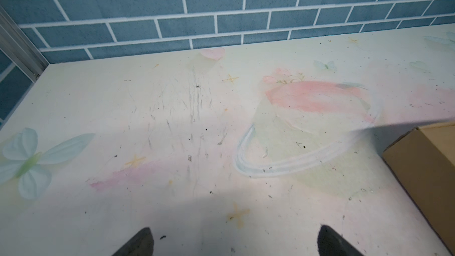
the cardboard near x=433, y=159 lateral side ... Right.
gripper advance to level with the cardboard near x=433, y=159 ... 72mm.
